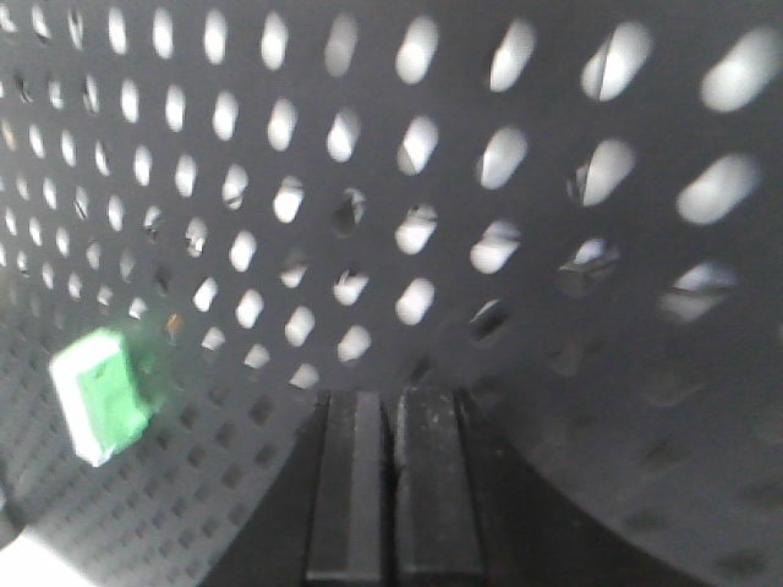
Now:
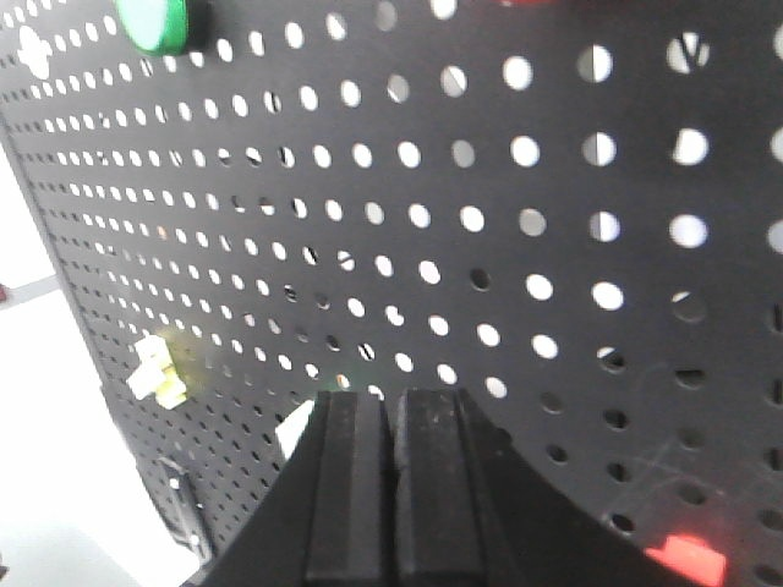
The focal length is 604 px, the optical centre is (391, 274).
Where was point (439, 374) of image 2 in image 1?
[238, 316]
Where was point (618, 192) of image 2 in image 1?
[434, 116]
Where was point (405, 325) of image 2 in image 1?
[204, 256]
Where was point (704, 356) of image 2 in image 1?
[503, 313]
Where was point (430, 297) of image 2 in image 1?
[231, 225]
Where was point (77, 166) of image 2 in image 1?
out of view
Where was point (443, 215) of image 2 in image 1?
[249, 126]
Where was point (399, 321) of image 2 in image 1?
[198, 250]
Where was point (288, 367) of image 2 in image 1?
[79, 297]
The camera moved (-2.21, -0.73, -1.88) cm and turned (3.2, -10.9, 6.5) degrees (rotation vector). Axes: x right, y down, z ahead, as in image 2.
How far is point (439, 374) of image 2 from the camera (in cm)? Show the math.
Match in image 1: (238, 316)
Lens distortion: small
With the camera's turn undone = (238, 316) rotated by (-3.2, 10.9, -6.5) degrees = (363, 359)
Parallax in x = 363 - 439 = -76 px
Pixels from centre = 363 - 391 = -28 px
Depth = (focal length * move right - pixels from centre * move ahead) / parallax = (604 * (-2.21) - (-28) * (-1.88)) / (-76) = (-1334.84 - 52.64) / (-76) = -1387.48 / (-76) = 18.3 cm
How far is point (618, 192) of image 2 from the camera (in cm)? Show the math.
Match in image 1: (434, 116)
Lens distortion: small
With the camera's turn undone = (434, 116) rotated by (-3.2, 10.9, -6.5) degrees = (534, 137)
Parallax in x = 534 - 618 = -84 px
Pixels from centre = 534 - 391 = 143 px
Depth = (focal length * move right - pixels from centre * move ahead) / parallax = (604 * (-2.21) - 143 * (-1.88)) / (-84) = (-1334.84 - (-268.84)) / (-84) = -1066 / (-84) = 12.7 cm
